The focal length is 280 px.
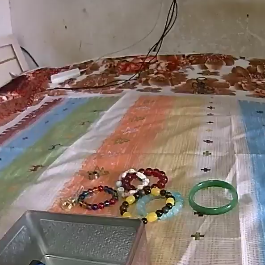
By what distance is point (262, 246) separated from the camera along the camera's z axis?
0.284m

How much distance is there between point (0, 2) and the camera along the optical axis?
1.327 m

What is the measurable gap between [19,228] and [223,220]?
258mm

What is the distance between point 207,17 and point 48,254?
3.736 ft

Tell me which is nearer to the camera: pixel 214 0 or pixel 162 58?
pixel 214 0

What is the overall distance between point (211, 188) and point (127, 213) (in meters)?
0.140

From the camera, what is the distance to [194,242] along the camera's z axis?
304 mm

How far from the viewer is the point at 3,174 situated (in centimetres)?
53.0

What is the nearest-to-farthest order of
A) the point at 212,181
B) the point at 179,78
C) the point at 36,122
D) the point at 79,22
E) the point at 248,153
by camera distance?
1. the point at 212,181
2. the point at 248,153
3. the point at 36,122
4. the point at 179,78
5. the point at 79,22

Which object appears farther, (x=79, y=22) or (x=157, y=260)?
(x=79, y=22)

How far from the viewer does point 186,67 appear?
1.145m

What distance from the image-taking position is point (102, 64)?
131.5 centimetres

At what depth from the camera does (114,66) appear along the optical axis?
50.13 inches

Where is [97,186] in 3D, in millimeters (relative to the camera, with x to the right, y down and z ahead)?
(-61, 90, 459)

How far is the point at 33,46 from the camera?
1456 millimetres

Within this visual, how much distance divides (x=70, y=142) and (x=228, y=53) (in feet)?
2.809

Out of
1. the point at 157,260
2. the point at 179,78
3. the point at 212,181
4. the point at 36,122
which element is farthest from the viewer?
the point at 179,78

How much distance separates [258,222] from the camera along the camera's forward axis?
0.325 metres

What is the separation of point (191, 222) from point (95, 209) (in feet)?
0.476

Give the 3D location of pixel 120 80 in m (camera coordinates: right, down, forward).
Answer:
(-0.050, -0.217, 1.133)

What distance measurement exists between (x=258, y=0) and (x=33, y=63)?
1.201 m

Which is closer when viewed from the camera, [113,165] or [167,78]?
[113,165]

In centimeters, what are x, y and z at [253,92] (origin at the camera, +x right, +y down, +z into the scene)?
(42.3, -15.7, 91.5)
